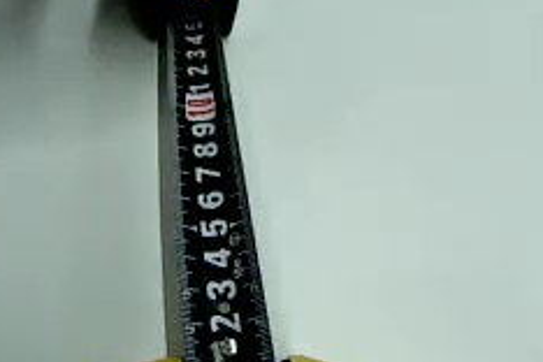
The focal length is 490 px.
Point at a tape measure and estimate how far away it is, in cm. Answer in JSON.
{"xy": [221, 298], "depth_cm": 12.0}
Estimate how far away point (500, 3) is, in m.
0.260
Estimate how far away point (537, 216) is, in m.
0.162
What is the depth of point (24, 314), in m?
0.130
